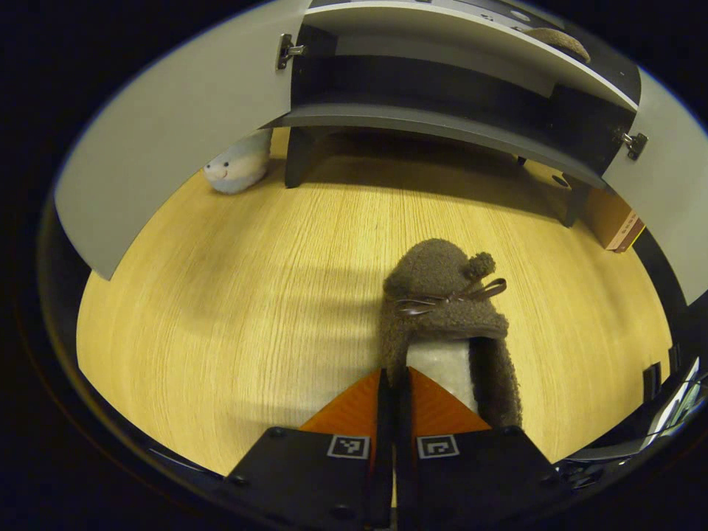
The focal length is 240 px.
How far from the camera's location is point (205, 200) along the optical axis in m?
0.301

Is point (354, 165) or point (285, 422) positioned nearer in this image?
point (285, 422)

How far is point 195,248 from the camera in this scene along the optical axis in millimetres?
245

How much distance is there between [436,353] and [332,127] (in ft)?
0.991

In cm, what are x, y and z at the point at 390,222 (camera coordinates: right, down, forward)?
(4.3, -5.9, 27.5)

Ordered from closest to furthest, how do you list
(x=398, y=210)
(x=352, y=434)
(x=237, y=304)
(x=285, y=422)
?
1. (x=352, y=434)
2. (x=285, y=422)
3. (x=237, y=304)
4. (x=398, y=210)

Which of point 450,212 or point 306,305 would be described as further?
point 450,212

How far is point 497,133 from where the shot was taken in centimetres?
20.8

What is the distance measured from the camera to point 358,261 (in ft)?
0.782

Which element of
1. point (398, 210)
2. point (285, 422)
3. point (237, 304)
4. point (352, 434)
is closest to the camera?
point (352, 434)

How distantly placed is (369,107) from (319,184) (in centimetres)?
14.1

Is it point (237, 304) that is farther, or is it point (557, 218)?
point (557, 218)

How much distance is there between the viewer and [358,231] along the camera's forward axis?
0.265 m

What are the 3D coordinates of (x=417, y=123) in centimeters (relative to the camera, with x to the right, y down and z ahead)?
(5.9, -17.1, 20.1)

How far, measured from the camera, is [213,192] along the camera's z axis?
1.025 ft

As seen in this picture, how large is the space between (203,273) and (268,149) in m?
0.208

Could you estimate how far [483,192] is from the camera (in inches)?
12.89

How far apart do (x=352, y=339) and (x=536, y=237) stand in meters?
0.309

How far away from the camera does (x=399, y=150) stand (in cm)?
39.5

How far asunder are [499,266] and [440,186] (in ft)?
0.561

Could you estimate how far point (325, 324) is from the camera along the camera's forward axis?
0.196 m

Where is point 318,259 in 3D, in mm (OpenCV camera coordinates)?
(-36, -6, 238)

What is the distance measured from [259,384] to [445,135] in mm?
323
